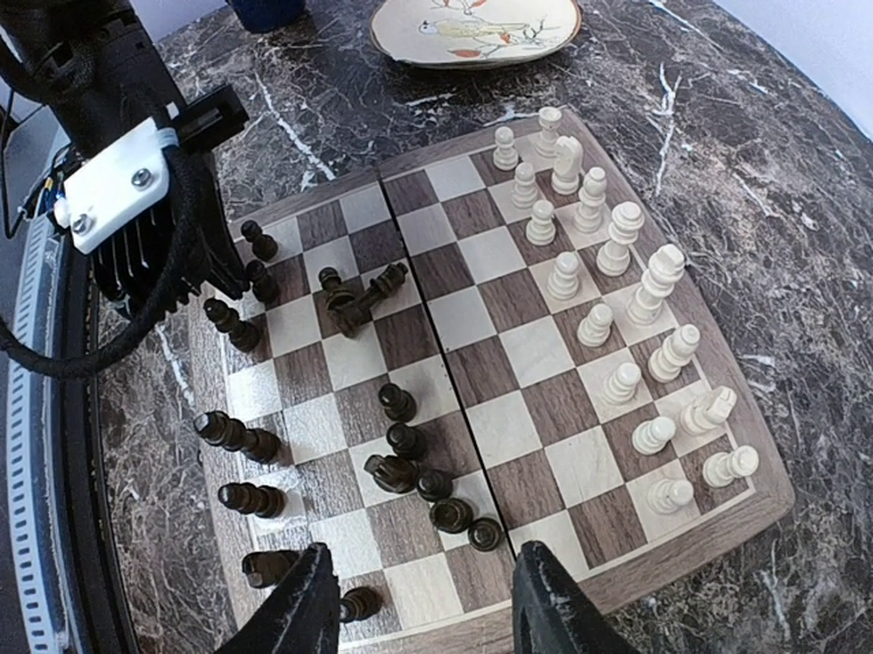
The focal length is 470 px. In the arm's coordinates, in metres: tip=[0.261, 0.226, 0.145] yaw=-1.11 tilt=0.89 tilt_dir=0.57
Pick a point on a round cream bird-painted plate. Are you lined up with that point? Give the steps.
Round cream bird-painted plate: at (419, 33)
Spot straight below the gripper: (459, 548)
Gap right in the picture ~ -0.021 m
Gap up in the picture ~ 0.425 m
Picture right, in the arm's axes = (cos(yaw), sin(yaw)) = (cos(-1.11), sin(-1.11)) = (0.445, -0.896)
Picture up, in the arm's axes = (-sin(yaw), cos(yaw)) = (0.896, 0.445)
Move = gap right * picture right + gap up * picture up = -0.021 * (0.445, -0.896) + 0.425 * (0.896, 0.445) = (0.371, 0.208) m
Target = tip + move = (0.261, 0.226) + (0.371, 0.208) = (0.632, 0.434) m
Distance to move = sqrt(0.371**2 + 0.208**2) = 0.425 m
Lined up (within 0.02 m)? 0.425 >= 0.02, so no
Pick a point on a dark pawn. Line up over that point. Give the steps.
Dark pawn: at (265, 500)
Spot straight below the gripper: (459, 548)
Gap right in the picture ~ -0.089 m
Gap up in the picture ~ 0.020 m
Picture right, in the arm's axes = (cos(yaw), sin(yaw)) = (cos(-1.11), sin(-1.11)) = (0.445, -0.896)
Picture up, in the arm's axes = (-sin(yaw), cos(yaw)) = (0.896, 0.445)
Move = gap right * picture right + gap up * picture up = -0.089 * (0.445, -0.896) + 0.020 * (0.896, 0.445) = (-0.022, 0.089) m
Target = tip + move = (0.261, 0.226) + (-0.022, 0.089) = (0.239, 0.315) m
Distance to move = sqrt((-0.022)**2 + 0.089**2) = 0.092 m
Already lined up (within 0.02 m)? 0.092 >= 0.02, so no
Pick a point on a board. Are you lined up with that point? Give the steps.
Board: at (474, 337)
Spot straight below the gripper: (459, 548)
Gap right in the picture ~ 0.010 m
Gap up in the picture ~ 0.103 m
Picture right, in the arm's axes = (cos(yaw), sin(yaw)) = (cos(-1.11), sin(-1.11)) = (0.445, -0.896)
Picture up, in the arm's axes = (-sin(yaw), cos(yaw)) = (0.896, 0.445)
Move = gap right * picture right + gap up * picture up = 0.010 * (0.445, -0.896) + 0.103 * (0.896, 0.445) = (0.097, 0.037) m
Target = tip + move = (0.261, 0.226) + (0.097, 0.037) = (0.358, 0.263) m
Distance to move = sqrt(0.097**2 + 0.037**2) = 0.104 m
Lined up (within 0.02 m)? 0.104 >= 0.02, so no
